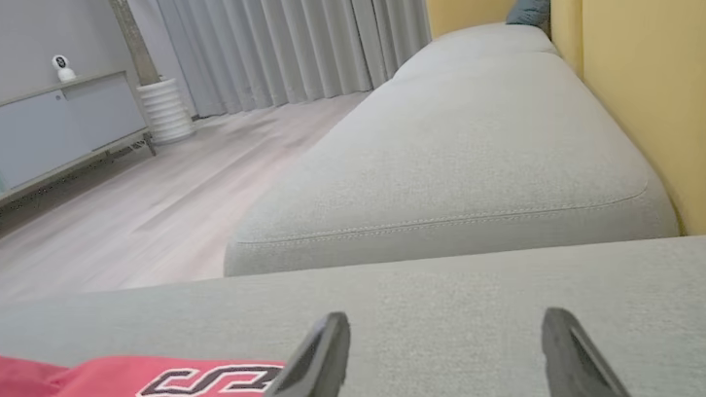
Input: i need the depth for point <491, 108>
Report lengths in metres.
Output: 0.800 metres
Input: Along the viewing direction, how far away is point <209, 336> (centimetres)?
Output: 33.4 centimetres
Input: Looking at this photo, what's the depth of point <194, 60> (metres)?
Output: 4.033 metres
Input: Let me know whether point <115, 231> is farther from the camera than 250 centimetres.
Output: no
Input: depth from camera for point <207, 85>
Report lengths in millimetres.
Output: 4085 millimetres
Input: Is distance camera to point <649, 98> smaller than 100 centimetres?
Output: yes
